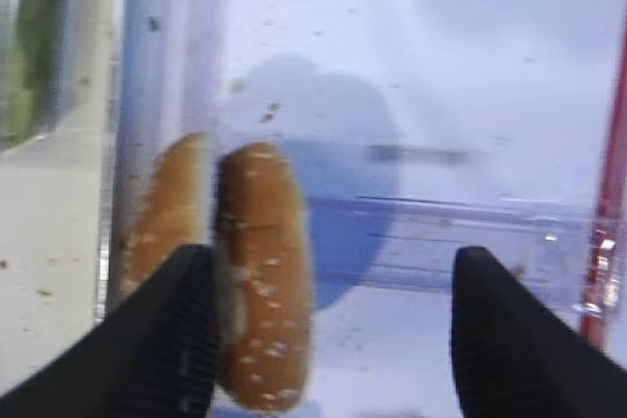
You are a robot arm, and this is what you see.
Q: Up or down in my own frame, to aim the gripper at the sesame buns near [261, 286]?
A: down
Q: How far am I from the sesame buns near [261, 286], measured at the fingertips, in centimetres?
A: 8.6
